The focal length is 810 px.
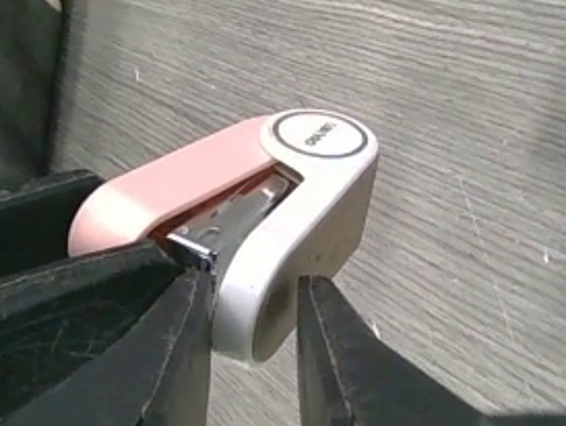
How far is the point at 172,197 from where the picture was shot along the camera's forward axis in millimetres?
154

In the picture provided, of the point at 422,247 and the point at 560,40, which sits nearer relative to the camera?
the point at 560,40

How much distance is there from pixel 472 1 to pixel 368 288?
97 millimetres

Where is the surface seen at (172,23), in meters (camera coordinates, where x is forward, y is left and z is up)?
(0.365, 0.050, 0.086)

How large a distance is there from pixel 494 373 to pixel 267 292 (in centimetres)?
11.2

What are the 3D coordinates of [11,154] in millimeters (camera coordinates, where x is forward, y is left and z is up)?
(475, 160, 35)

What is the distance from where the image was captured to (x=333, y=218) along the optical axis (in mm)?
157

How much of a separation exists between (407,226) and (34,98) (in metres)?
0.299

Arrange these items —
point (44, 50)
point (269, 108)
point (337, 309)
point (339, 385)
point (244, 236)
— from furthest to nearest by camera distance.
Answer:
point (44, 50) > point (269, 108) > point (244, 236) > point (337, 309) > point (339, 385)

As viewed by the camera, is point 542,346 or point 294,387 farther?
point 294,387

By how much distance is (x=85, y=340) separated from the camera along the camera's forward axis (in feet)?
0.456

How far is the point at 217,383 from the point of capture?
357 millimetres

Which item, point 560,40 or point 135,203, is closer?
point 135,203

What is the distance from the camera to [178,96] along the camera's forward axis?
365mm

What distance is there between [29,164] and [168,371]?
425 millimetres

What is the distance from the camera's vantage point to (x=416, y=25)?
24.0 cm

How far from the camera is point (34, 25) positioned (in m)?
0.444

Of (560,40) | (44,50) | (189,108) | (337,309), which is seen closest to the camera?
(337,309)

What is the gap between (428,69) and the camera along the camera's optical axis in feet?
0.778

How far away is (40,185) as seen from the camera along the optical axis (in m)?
0.156

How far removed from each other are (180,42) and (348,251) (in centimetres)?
21.4

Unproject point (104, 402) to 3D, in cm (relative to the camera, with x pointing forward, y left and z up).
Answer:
(8.7, 1.9, -2.0)

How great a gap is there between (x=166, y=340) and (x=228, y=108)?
230mm
